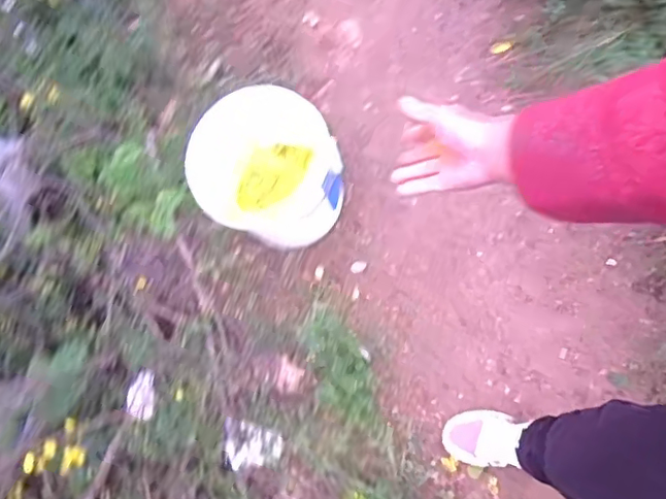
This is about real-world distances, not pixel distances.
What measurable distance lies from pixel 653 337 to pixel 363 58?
0.906 meters

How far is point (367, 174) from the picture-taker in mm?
1373

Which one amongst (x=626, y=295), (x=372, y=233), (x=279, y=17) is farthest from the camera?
(x=279, y=17)

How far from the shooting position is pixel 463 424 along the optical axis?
1.180 metres

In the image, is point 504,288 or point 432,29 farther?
point 432,29

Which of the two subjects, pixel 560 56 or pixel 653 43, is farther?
pixel 560 56

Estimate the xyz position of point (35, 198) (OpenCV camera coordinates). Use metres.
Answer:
(-0.664, -0.114, 1.308)

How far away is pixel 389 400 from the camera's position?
1.206m

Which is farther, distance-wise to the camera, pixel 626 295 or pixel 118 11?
pixel 118 11

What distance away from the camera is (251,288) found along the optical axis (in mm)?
1337

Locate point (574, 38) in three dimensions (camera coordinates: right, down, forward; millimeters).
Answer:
(513, -447, 1242)

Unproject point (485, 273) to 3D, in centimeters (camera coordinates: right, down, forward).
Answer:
(33.2, 5.3, 127.8)

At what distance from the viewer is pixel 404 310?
4.199 feet

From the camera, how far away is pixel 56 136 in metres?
1.220

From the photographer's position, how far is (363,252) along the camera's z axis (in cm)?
133.3

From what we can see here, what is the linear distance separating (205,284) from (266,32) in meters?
0.656

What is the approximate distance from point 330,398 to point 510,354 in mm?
396

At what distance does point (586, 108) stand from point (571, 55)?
36.69 inches

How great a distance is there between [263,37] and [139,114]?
0.364m

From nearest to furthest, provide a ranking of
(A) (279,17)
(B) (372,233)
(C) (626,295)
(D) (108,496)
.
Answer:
(D) (108,496)
(C) (626,295)
(B) (372,233)
(A) (279,17)

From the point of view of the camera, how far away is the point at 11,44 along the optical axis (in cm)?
120.2

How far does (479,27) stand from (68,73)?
95.1 cm

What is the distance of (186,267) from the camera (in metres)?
1.343
